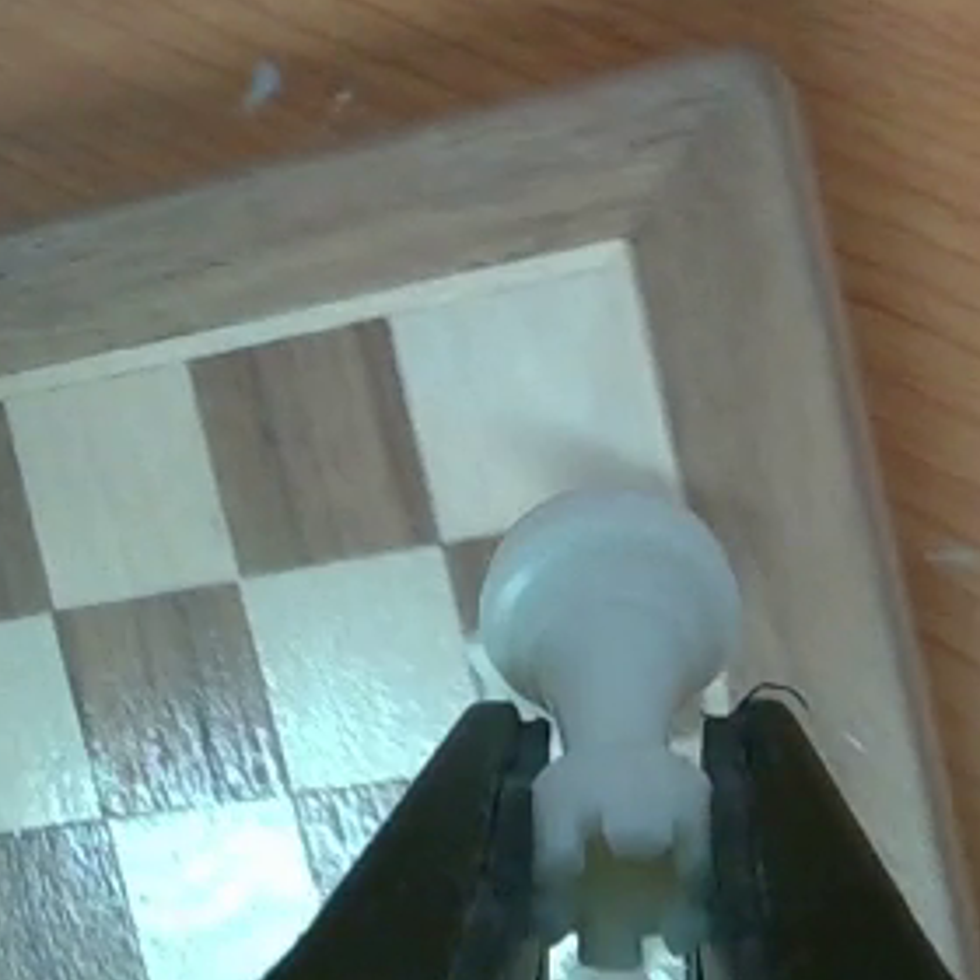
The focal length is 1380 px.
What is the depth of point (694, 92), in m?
0.17
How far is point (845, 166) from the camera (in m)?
0.19
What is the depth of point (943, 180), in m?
0.19
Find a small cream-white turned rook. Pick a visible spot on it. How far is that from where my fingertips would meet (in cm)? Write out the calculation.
Where the fingertips would meet: at (633, 777), depth: about 9.5 cm
Small cream-white turned rook: at (610, 593), depth: about 9.1 cm
Forward = object depth - fingertip depth = 9.1 - 9.5 = -0.4 cm
Right of the fingertips: about -0.2 cm
Down from the fingertips: about -1.4 cm
Straight-line distance = sqrt(forward^2 + right^2 + down^2) = sqrt((-0.4)^2 + (-0.2)^2 + (-1.4)^2) = 1.5 cm
